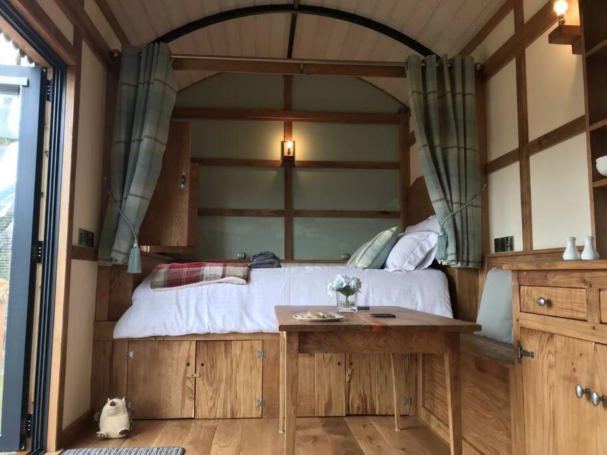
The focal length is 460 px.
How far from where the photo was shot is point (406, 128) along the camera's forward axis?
4.82 metres

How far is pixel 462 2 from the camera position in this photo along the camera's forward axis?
3.18 metres

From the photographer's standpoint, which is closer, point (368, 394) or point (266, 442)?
point (266, 442)

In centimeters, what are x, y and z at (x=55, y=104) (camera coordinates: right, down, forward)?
(-131, -65, 243)

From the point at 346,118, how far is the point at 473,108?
1.83 meters

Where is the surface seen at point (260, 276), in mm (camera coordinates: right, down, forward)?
(-284, 328, 3059)

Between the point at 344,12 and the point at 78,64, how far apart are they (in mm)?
2258

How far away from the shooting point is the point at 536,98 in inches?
105

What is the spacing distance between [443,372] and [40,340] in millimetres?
2175

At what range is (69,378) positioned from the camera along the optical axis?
8.22 ft

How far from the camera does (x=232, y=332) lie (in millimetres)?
2914

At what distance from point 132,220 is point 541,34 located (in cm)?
264

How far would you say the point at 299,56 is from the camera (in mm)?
4578

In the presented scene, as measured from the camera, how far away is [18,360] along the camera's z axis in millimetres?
2240

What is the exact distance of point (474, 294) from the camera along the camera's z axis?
3105 mm

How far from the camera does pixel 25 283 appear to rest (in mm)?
2279

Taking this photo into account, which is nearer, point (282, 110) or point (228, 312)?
point (228, 312)

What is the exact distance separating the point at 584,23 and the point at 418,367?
2103mm

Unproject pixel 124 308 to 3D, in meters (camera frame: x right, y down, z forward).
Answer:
(-1.14, 0.52, 2.92)

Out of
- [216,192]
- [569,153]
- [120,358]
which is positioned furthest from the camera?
[216,192]

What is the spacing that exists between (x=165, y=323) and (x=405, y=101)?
332 cm

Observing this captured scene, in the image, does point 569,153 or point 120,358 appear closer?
point 569,153

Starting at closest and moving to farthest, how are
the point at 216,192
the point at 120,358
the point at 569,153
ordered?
the point at 569,153
the point at 120,358
the point at 216,192
